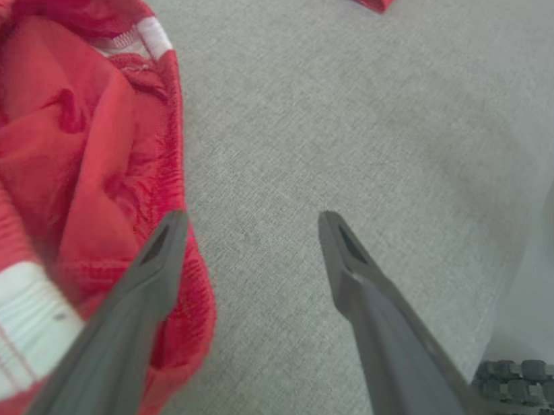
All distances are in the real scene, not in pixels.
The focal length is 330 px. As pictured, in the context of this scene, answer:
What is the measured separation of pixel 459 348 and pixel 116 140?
0.177 m

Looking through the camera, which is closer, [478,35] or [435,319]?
[435,319]

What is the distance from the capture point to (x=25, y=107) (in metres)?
0.109

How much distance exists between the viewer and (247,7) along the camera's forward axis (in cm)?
22.8

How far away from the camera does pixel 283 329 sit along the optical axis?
0.141 metres

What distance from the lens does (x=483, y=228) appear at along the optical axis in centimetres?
19.2

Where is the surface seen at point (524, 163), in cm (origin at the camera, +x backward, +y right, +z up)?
(-21.8, 15.6, 2.8)

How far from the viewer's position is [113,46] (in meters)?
0.159

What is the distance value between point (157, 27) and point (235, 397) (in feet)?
0.574

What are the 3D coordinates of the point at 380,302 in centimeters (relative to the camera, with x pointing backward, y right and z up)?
(-7.7, 2.4, -2.2)

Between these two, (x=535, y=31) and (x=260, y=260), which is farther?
(x=535, y=31)

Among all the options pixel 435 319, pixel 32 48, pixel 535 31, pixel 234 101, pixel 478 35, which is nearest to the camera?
pixel 32 48

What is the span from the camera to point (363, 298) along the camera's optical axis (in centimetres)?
8.1

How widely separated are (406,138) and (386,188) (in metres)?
0.040

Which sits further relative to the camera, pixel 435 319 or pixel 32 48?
pixel 435 319

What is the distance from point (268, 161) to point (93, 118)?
0.087 metres

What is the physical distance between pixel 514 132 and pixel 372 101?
10.1cm

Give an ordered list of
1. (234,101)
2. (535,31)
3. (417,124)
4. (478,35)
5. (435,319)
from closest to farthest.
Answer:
1. (435,319)
2. (234,101)
3. (417,124)
4. (478,35)
5. (535,31)

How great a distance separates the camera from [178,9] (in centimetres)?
21.7

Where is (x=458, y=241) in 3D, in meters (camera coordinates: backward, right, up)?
(-0.184, 0.097, -0.019)

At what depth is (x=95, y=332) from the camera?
6.0 centimetres

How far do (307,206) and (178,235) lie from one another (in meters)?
0.090

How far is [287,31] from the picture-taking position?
0.222 meters
